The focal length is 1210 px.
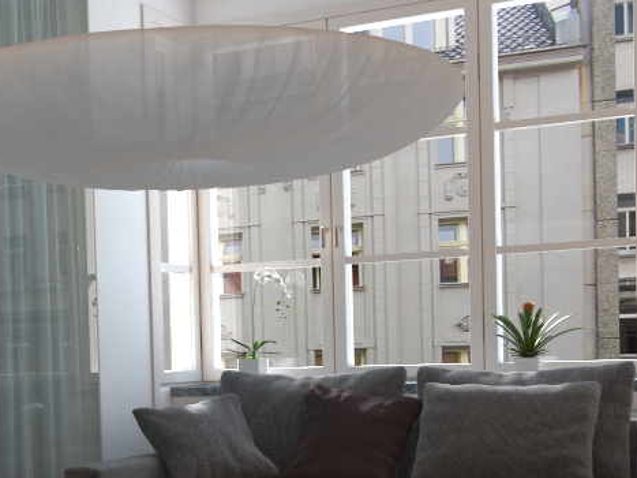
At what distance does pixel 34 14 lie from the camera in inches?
186

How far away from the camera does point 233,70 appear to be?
8.76 ft

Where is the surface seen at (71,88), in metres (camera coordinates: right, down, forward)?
(-0.55, -0.33, 2.69)

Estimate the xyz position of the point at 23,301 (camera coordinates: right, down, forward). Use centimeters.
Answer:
(-111, 23, 450)

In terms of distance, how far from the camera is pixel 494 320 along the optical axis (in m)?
5.35

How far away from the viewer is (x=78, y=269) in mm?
4879

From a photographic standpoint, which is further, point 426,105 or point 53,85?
point 426,105

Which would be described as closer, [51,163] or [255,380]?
[51,163]

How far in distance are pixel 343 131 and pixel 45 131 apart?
72 centimetres

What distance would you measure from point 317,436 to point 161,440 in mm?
612

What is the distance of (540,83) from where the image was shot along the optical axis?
6155 cm

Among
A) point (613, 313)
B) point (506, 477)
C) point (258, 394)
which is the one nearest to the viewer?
point (506, 477)

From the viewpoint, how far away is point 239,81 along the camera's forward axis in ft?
8.85

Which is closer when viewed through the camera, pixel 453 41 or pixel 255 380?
pixel 255 380

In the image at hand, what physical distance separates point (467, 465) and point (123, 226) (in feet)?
6.03

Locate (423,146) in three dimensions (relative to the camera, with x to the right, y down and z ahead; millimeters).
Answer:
(5281, -4599, 64119)

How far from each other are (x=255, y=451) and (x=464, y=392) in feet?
2.81

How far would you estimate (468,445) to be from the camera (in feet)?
14.6

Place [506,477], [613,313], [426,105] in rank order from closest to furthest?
[426,105], [506,477], [613,313]

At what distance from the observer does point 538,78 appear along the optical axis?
61630 millimetres

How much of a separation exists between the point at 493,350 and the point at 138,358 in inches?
60.9

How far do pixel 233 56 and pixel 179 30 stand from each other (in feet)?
0.42

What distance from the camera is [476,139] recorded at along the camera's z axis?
5.44 metres
